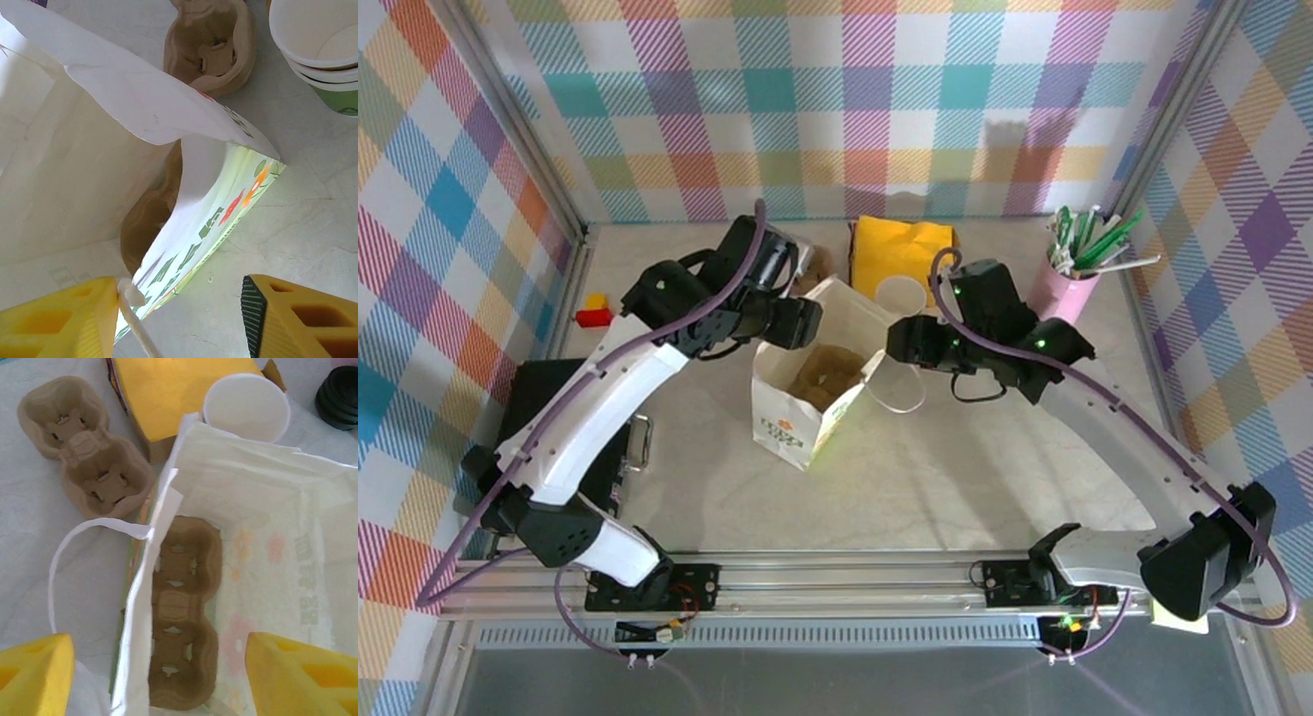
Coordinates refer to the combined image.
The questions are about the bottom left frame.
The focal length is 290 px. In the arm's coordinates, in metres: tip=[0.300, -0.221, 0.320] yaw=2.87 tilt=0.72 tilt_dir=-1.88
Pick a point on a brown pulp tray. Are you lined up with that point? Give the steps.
Brown pulp tray: at (184, 604)
Going straight down, the gripper lands at: (150, 626)
Gap right in the picture ≈ 0.041 m
Gap up in the picture ≈ 0.026 m
Picture right, in the arm's axes = (cos(yaw), sin(yaw)) = (cos(2.87), sin(2.87)) = (-0.963, 0.268)
Picture up, in the arm's axes = (-sin(yaw), cos(yaw)) = (-0.268, -0.963)
Move = gap right * picture right + gap up * picture up = 0.041 * (-0.963, 0.268) + 0.026 * (-0.268, -0.963) = (-0.046, -0.014) m
Target = tip + move = (0.300, -0.221) + (-0.046, -0.014) = (0.254, -0.235) m
Distance to move = sqrt((-0.046)^2 + (-0.014)^2) = 0.048 m
Lined up (within 0.02 m)? 0.048 >= 0.02, so no
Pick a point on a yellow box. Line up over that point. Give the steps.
Yellow box: at (176, 388)
Going straight down, the gripper lands at: (150, 626)
Gap right in the picture ≈ 0.038 m
Gap up in the picture ≈ 0.329 m
Picture right, in the arm's axes = (cos(yaw), sin(yaw)) = (cos(2.87), sin(2.87)) = (-0.963, 0.268)
Picture up, in the arm's axes = (-sin(yaw), cos(yaw)) = (-0.268, -0.963)
Move = gap right * picture right + gap up * picture up = 0.038 * (-0.963, 0.268) + 0.329 * (-0.268, -0.963) = (-0.125, -0.307) m
Target = tip + move = (0.300, -0.221) + (-0.125, -0.307) = (0.175, -0.528) m
Distance to move = sqrt((-0.125)^2 + (-0.307)^2) = 0.331 m
Lined up before moving (within 0.02 m)? 0.331 >= 0.02, so no
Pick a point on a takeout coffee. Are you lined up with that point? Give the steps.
Takeout coffee: at (247, 406)
Going straight down, the gripper lands at: (150, 626)
Gap right in the picture ≈ 0.098 m
Gap up in the picture ≈ 0.216 m
Picture right, in the arm's axes = (cos(yaw), sin(yaw)) = (cos(2.87), sin(2.87)) = (-0.963, 0.268)
Picture up, in the arm's axes = (-sin(yaw), cos(yaw)) = (-0.268, -0.963)
Move = gap right * picture right + gap up * picture up = 0.098 * (-0.963, 0.268) + 0.216 * (-0.268, -0.963) = (-0.152, -0.182) m
Target = tip + move = (0.300, -0.221) + (-0.152, -0.182) = (0.148, -0.403) m
Distance to move = sqrt((-0.152)^2 + (-0.182)^2) = 0.237 m
Lined up (within 0.02 m)? 0.237 >= 0.02, so no
